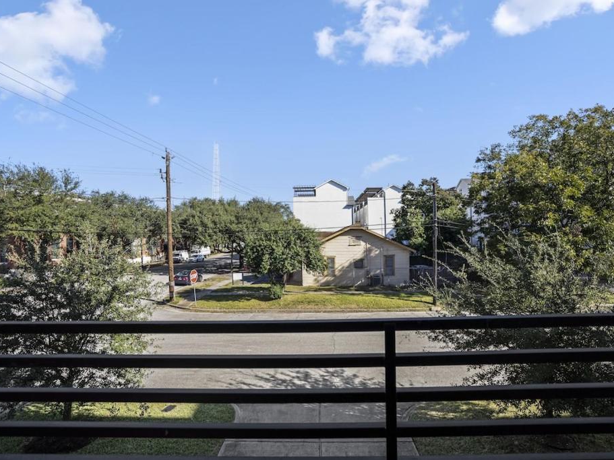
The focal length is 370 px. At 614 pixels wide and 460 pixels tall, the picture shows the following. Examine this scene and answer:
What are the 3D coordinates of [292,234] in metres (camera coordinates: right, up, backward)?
(-0.80, -0.23, -21.15)

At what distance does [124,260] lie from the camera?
276 inches

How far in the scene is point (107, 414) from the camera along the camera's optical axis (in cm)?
628

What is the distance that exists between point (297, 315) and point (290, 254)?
3865mm

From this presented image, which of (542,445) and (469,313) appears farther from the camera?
(469,313)

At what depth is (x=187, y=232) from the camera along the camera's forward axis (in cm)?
3559

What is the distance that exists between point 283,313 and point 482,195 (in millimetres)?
12090

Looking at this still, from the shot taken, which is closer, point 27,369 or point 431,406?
point 27,369

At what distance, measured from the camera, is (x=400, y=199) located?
1553 inches

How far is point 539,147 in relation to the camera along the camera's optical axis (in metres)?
17.8

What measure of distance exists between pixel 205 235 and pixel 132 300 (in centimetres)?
2583

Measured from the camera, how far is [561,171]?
562 inches

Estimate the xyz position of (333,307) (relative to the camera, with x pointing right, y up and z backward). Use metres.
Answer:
(1.36, -3.90, -18.77)

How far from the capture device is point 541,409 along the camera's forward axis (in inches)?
186

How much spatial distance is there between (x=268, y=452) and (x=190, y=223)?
3171cm

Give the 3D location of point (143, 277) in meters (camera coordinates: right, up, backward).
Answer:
(-3.09, -0.89, -7.14)

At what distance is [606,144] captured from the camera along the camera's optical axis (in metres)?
15.0

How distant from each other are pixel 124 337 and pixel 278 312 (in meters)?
12.7

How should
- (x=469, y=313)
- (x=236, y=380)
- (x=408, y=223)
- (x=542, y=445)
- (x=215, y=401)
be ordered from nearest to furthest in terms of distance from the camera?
(x=215, y=401)
(x=542, y=445)
(x=469, y=313)
(x=236, y=380)
(x=408, y=223)

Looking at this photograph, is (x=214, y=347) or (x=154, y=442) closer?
(x=154, y=442)

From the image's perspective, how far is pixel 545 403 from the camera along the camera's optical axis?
169 inches

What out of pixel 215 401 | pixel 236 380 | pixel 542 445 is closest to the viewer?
pixel 215 401

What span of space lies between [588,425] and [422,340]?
421 inches
